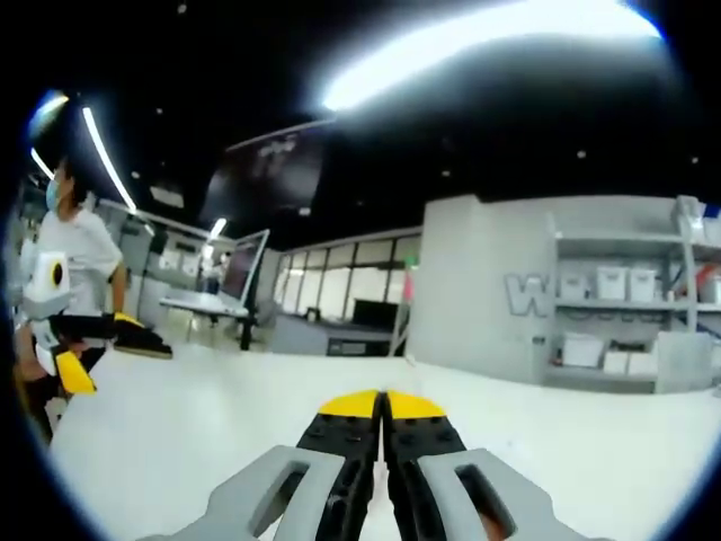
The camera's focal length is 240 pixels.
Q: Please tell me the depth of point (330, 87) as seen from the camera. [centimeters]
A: 163 cm
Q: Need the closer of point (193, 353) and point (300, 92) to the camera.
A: point (193, 353)
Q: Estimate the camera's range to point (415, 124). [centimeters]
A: 216 cm
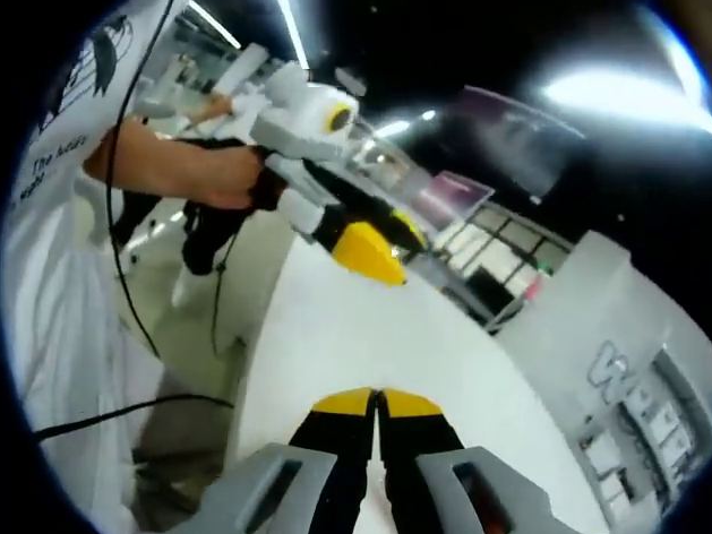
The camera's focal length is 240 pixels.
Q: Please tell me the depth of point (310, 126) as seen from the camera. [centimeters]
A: 15 cm
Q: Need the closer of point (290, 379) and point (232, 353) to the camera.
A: point (290, 379)
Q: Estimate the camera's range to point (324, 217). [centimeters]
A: 15 cm
